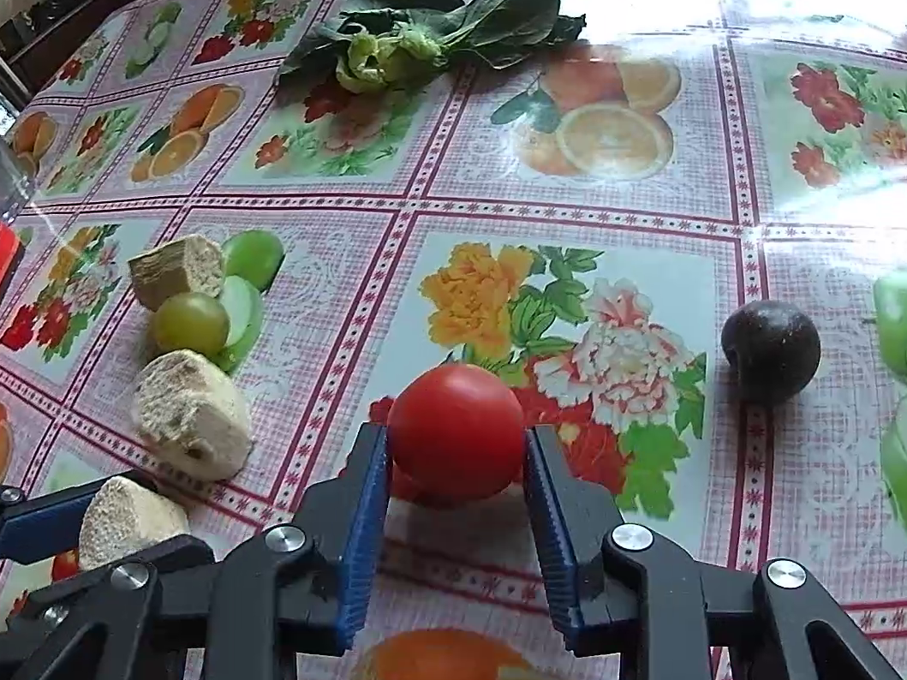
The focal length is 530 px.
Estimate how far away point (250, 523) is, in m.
0.136
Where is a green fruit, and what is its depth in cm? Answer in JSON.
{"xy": [251, 252], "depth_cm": 20.7}
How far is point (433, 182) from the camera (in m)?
0.205
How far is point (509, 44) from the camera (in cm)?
23.5
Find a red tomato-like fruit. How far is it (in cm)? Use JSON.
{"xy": [456, 426], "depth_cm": 11.1}
